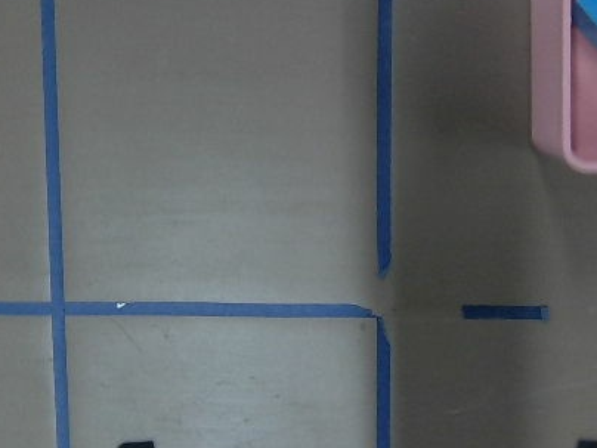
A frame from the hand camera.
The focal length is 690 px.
Can you tell how far the point at (319, 76) is from the camera? A rough figure will do.
about 19 inches
Depth reading at the point at (86, 117)? A rough figure will do.
about 20 inches
What's the distance from my viewpoint to the point at (99, 49)? A rough figure will do.
about 19 inches
From where this photo was taken, how far away is the point at (262, 413)? A rough figure will do.
about 20 inches
